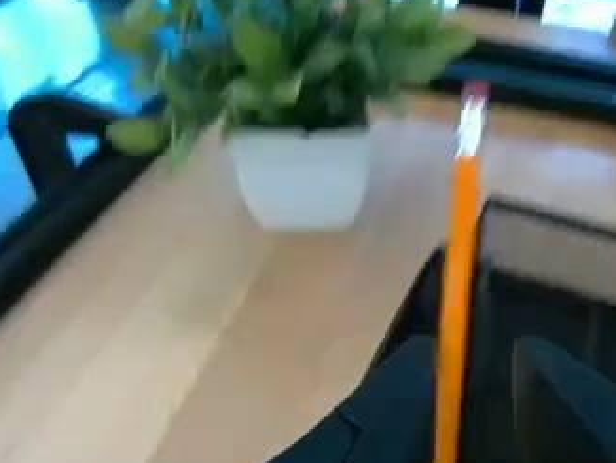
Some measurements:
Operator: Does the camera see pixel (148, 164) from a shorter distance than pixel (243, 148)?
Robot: No.
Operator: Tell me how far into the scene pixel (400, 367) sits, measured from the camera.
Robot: 8.7 centimetres.
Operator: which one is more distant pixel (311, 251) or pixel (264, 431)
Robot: Pixel (311, 251).
